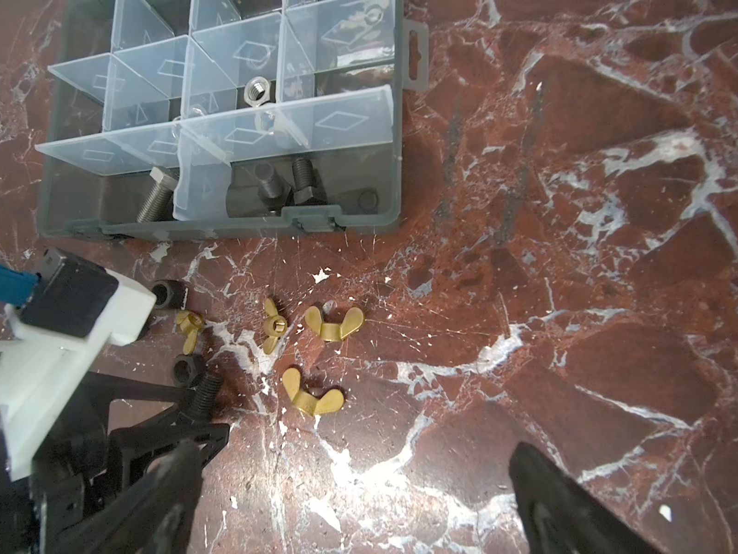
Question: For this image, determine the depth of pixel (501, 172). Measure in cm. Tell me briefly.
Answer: 22.0 cm, roughly.

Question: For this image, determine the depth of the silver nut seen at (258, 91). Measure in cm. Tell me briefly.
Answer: 26.1 cm, roughly.

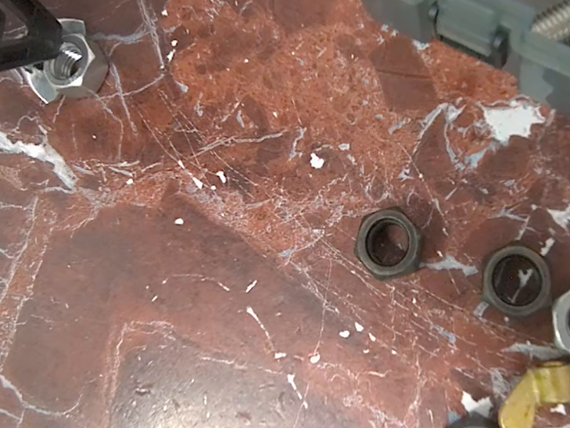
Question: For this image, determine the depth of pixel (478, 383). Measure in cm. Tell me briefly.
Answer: 18.4 cm, roughly.

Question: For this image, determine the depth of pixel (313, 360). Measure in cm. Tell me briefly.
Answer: 20.7 cm, roughly.

